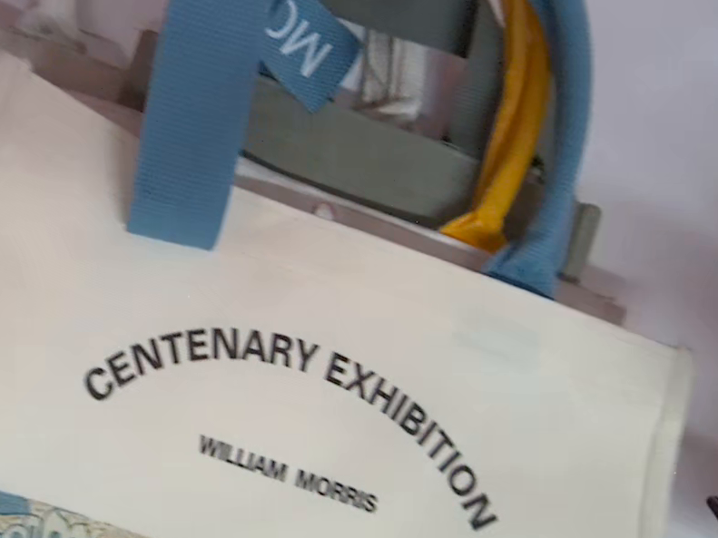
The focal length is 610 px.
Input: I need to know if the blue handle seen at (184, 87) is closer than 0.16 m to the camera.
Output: No.
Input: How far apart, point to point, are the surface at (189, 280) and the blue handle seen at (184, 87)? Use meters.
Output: Approx. 0.074 m.
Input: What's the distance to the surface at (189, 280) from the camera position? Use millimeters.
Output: Approx. 247 mm.
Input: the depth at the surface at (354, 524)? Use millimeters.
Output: Approx. 277 mm.
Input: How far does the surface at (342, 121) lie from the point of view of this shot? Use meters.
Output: Approx. 0.310 m.
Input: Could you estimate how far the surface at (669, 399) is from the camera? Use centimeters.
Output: Approx. 34.3 cm.
